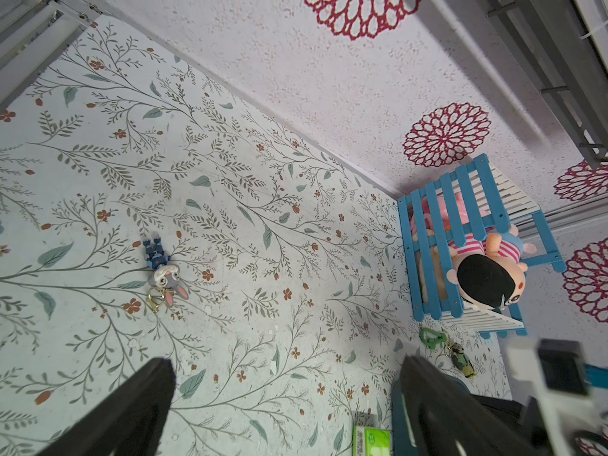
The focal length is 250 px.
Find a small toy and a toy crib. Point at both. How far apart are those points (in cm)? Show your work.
Small toy: pixel (163, 281), depth ≈ 28.8 cm
Toy crib: pixel (490, 193), depth ≈ 50.6 cm
Difference across the image ≈ 55.0 cm
Depth difference = 50.6 − 28.8 = 21.8 cm
Straight-line distance = √(difference across the image² + depth difference²) = √(55.0² + 21.8²) = 59.2 cm
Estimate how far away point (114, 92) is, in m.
0.365
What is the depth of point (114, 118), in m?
0.351
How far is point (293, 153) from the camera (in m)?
0.532
